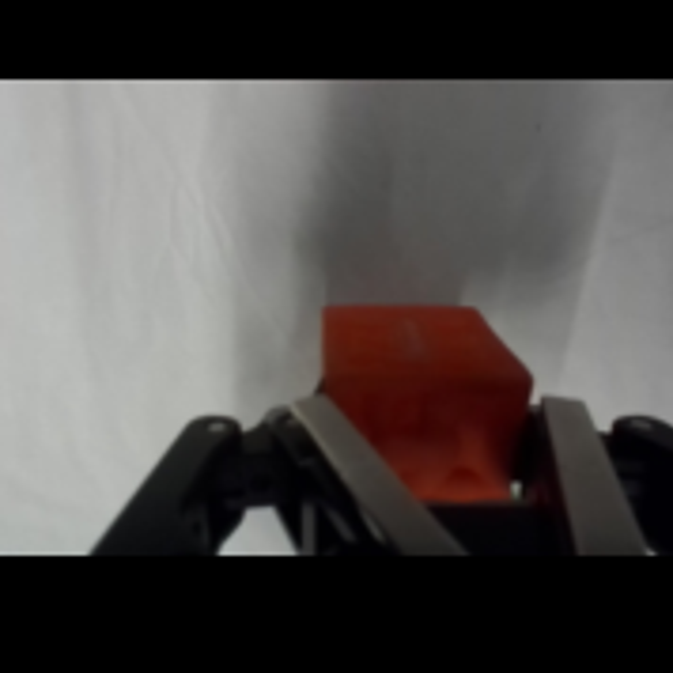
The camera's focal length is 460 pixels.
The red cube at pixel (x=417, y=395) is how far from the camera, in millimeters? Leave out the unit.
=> 119
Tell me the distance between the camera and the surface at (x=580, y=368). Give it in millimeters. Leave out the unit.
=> 212
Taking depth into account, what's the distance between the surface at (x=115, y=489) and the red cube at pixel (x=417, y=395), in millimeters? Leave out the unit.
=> 205
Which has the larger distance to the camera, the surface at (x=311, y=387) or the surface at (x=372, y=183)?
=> surface at (x=311, y=387)
